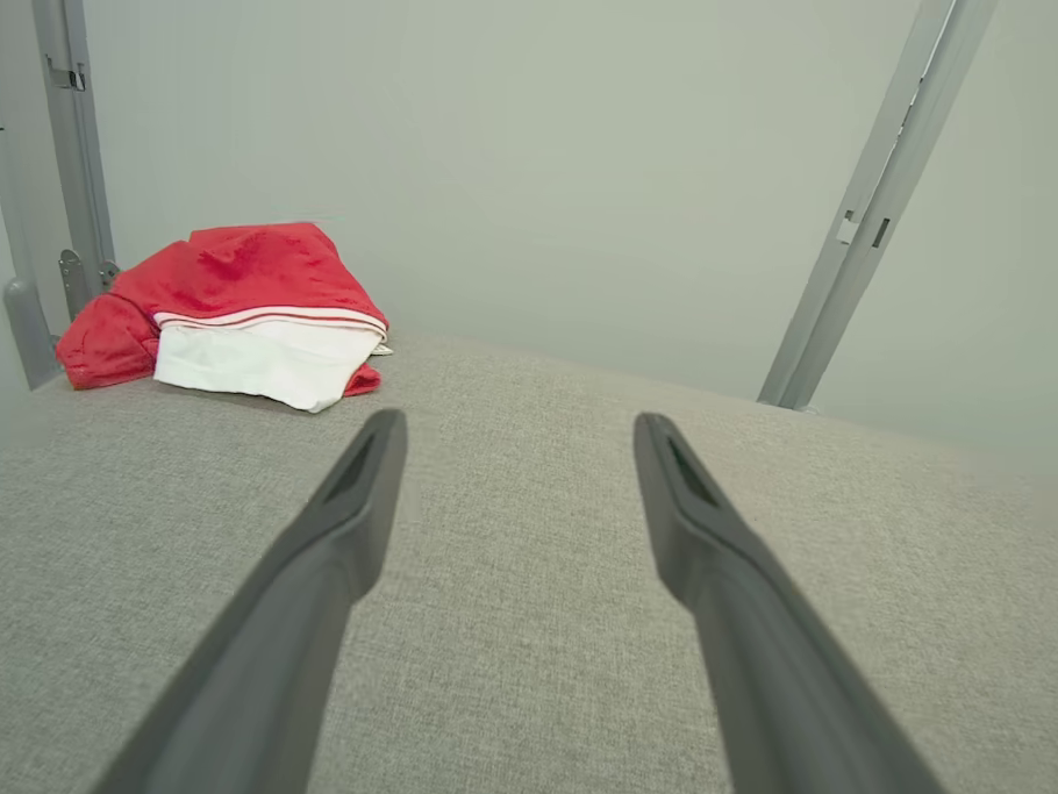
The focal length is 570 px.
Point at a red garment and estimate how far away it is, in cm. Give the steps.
Pixel: (238, 277)
Edge pixels: (75, 321), (351, 274)
Apparent size = sqrt((351 - 75)^2 + (321 - 274)^2) = 280 px
Physical size ≈ 19.6 cm
Depth = focal length * physical size / apparent size = 570 * 19.6 / 280 = 39.9 cm
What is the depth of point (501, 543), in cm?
27.6
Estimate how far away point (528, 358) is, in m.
0.478
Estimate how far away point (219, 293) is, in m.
0.416
